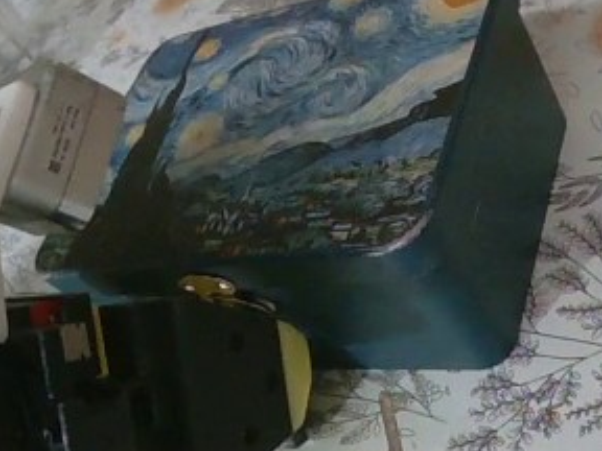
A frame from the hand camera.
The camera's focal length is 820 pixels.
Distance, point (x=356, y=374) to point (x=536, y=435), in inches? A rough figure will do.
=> 3 inches
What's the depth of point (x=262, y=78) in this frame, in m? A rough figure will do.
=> 0.32 metres
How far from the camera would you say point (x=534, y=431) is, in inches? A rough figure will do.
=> 10 inches
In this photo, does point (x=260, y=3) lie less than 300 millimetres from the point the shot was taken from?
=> no
